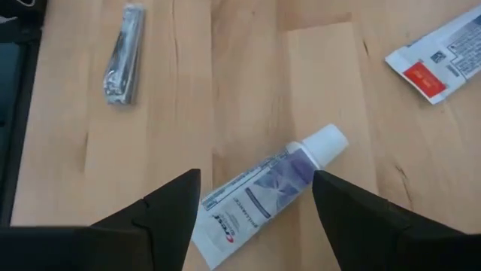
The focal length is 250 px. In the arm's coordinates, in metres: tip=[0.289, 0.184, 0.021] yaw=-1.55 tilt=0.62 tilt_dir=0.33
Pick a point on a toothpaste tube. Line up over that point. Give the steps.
Toothpaste tube: pixel (264, 193)
Spot straight below the gripper: (266, 180)
Gap right in the picture ≈ -0.001 m
Gap up in the picture ≈ -0.006 m
Picture right, in the arm's axes = (cos(yaw), sin(yaw)) = (cos(-1.55), sin(-1.55)) = (0.021, -1.000)
Picture up, in the arm's axes = (-sin(yaw), cos(yaw)) = (1.000, 0.021)
Move = gap right · picture right + gap up · picture up = -0.001 · (0.021, -1.000) + (-0.006) · (1.000, 0.021) = (-0.006, 0.001) m
New position = tip + move = (0.289, 0.184) + (-0.006, 0.001) = (0.283, 0.185) m
Distance to move = √((-0.006)² + 0.001²) = 0.006 m
Lined up already (within 0.02 m)? 0.006 < 0.02, so yes
